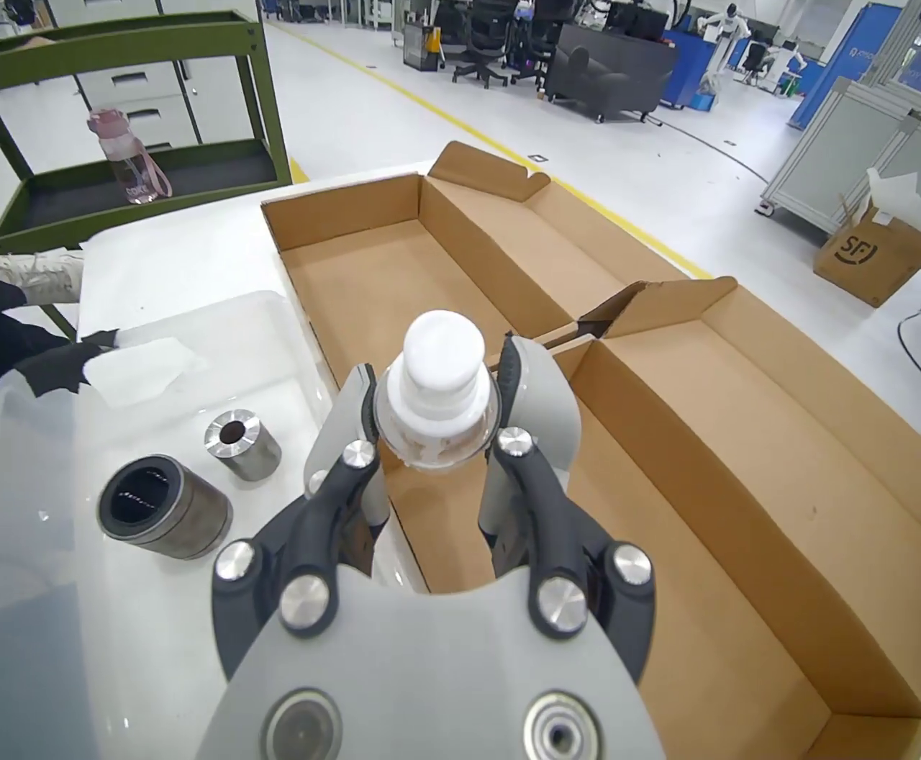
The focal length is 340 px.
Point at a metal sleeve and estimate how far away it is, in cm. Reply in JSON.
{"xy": [166, 507], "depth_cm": 19.0}
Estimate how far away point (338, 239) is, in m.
0.46
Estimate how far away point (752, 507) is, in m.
0.22
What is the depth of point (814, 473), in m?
0.26
